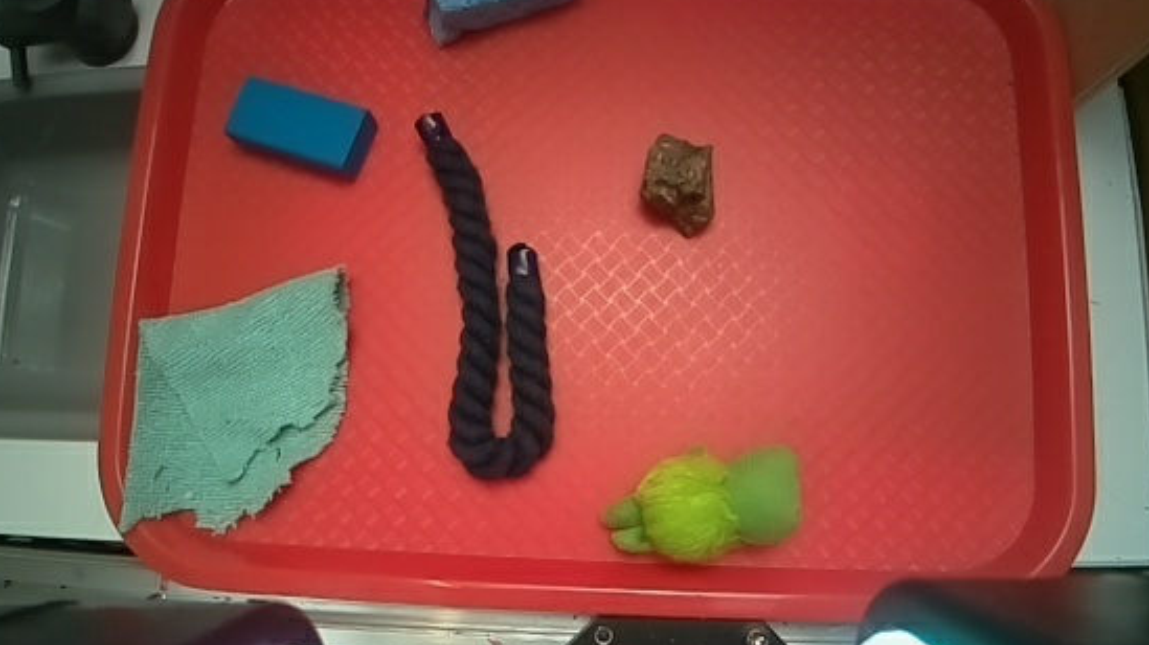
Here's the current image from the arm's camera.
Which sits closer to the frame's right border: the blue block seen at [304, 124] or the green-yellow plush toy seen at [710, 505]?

The green-yellow plush toy.

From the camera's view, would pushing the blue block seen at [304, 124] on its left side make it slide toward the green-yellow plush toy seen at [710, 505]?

Yes.

